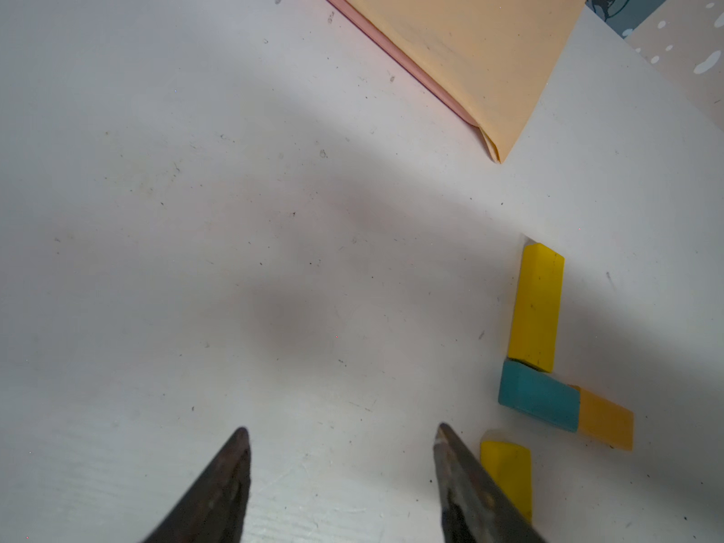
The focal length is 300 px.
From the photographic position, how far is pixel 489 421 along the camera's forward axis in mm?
224

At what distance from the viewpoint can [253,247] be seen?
0.18 meters

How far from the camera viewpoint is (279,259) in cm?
18.3

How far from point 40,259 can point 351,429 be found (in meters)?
0.18

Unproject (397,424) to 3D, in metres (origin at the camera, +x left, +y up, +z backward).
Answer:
(-0.021, -0.090, -0.196)

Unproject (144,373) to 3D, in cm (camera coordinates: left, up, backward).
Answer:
(11.0, -4.8, -14.6)

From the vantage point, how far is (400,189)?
0.747 ft

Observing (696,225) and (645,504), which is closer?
(645,504)

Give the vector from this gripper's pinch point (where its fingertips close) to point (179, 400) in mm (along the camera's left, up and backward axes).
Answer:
(86, -13, -54)

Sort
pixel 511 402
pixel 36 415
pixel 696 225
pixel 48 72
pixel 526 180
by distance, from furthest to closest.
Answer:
1. pixel 696 225
2. pixel 526 180
3. pixel 511 402
4. pixel 48 72
5. pixel 36 415

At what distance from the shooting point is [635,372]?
0.974 ft

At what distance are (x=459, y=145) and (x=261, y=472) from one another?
260 mm

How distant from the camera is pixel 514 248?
26.4 cm

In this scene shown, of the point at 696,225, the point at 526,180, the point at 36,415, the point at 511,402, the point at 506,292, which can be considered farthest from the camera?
the point at 696,225

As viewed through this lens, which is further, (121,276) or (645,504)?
(645,504)

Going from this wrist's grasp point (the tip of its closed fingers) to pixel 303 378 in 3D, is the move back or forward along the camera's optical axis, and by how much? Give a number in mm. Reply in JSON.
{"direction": "forward", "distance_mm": 81}

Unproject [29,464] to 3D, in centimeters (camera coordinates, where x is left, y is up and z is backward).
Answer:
(14.6, -7.9, -12.3)

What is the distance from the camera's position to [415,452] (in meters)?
0.20

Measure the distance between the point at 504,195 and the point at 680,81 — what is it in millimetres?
442

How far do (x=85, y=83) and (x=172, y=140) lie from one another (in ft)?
0.17

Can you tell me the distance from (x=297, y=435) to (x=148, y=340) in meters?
0.09

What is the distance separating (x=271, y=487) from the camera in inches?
6.33

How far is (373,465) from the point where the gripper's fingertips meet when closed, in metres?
0.11

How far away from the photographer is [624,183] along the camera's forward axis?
0.35 meters

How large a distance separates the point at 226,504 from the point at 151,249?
132mm

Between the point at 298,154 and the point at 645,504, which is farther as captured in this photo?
the point at 645,504

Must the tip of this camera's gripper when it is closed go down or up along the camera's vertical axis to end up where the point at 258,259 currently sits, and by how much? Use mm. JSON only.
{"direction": "up", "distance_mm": 56}
